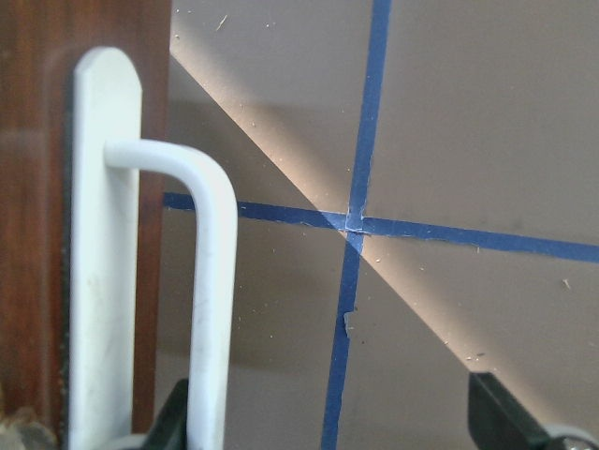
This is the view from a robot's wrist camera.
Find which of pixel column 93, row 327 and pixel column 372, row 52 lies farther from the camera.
pixel column 372, row 52

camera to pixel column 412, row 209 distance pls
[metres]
0.252

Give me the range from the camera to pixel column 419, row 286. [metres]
0.256

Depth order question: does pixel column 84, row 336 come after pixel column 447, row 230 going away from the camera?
nope

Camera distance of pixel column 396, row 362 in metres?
0.263

